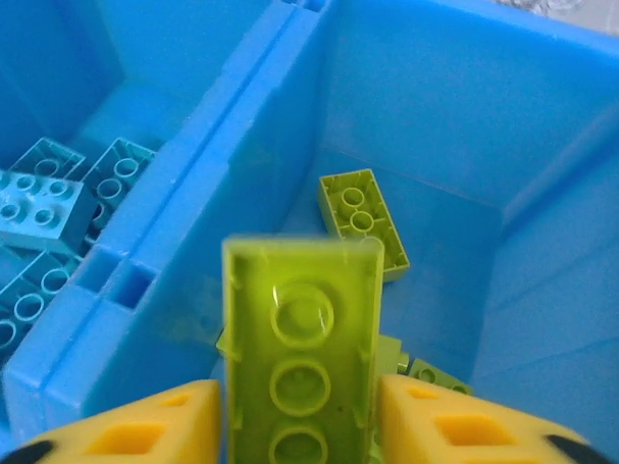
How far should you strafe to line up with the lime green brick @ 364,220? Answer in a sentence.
The lateral offset of the lime green brick @ 364,220 from the gripper fingertips is 0.038m right.

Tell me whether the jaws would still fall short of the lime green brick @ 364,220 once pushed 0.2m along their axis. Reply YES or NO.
NO.

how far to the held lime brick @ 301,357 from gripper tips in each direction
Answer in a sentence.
I can touch the held lime brick @ 301,357 with my fingertips by moving 0.000m right, 0.013m up and 0.002m back.

